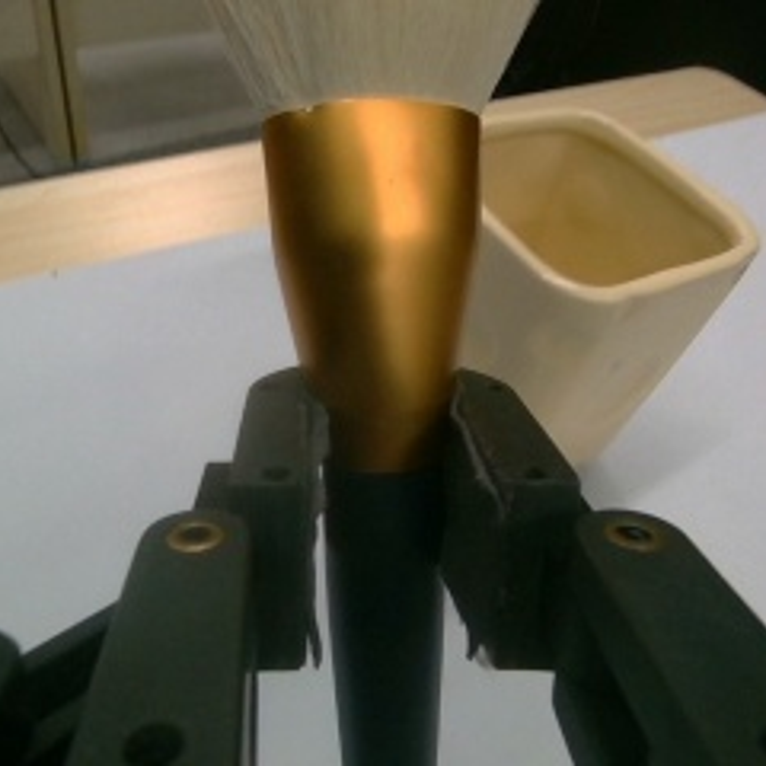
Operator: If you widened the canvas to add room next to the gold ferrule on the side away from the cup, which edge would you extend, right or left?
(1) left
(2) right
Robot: 1
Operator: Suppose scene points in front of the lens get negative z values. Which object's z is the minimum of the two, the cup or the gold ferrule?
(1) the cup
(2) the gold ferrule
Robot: 1
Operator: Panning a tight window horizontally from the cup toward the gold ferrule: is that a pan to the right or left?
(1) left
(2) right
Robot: 1
